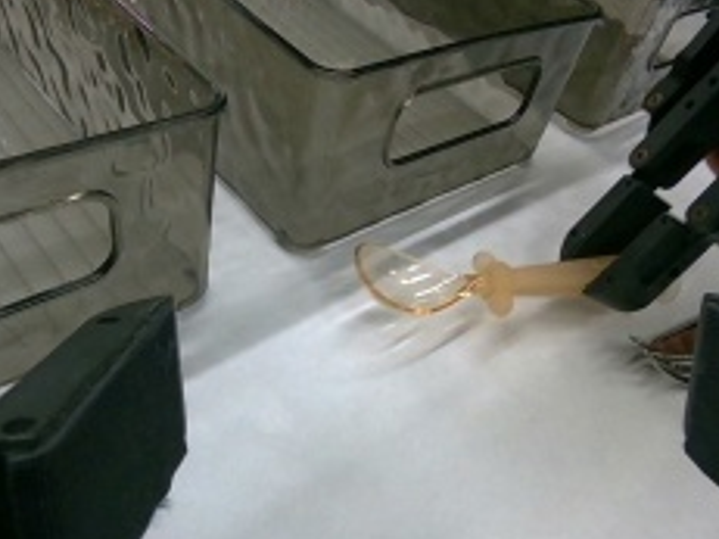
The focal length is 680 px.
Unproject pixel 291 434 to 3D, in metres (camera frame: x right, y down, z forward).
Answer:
(-0.020, 0.049, 0.201)

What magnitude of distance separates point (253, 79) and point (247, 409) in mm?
108

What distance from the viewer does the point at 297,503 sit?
18.6cm

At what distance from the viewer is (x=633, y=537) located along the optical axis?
0.647 feet

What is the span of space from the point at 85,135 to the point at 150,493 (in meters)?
0.21

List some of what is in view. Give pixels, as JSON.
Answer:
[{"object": "clear bowl", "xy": [409, 281]}]

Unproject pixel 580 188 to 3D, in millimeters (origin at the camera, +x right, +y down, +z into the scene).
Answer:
(107, -39, 325)

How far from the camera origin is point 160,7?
0.26 meters

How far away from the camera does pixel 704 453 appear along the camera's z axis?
0.304 feet

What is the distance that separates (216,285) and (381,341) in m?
0.06

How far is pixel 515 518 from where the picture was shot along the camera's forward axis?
19.5 cm

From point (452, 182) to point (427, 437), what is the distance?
12.5 cm

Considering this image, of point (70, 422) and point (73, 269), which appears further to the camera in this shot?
point (73, 269)

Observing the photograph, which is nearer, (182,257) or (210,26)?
(182,257)

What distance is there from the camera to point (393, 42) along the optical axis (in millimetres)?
384

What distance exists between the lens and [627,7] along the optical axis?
0.32 metres

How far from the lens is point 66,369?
0.252 feet

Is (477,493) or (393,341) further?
(393,341)
